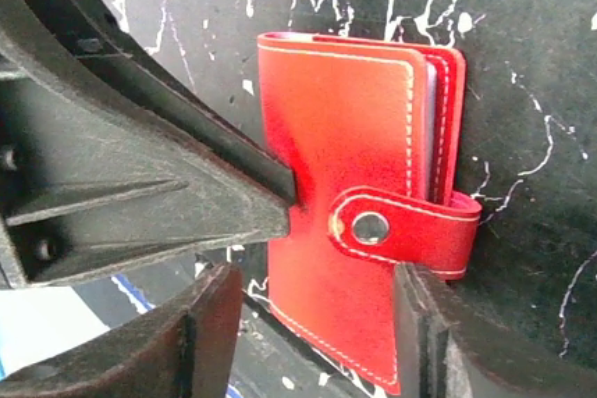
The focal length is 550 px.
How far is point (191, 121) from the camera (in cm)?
17.3
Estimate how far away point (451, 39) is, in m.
0.151
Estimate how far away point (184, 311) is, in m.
0.102
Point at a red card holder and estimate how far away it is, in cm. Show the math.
Location: (362, 131)
Edge pixels: (365, 40), (380, 384)
Size in the image = sqrt((380 - 365)^2 + (384 - 40)^2) = 344 px
Physical size ≈ 10.5 cm
Distance from the camera = focal length * physical size / size in the image = 550 * 10.5 / 344 = 16.8 cm
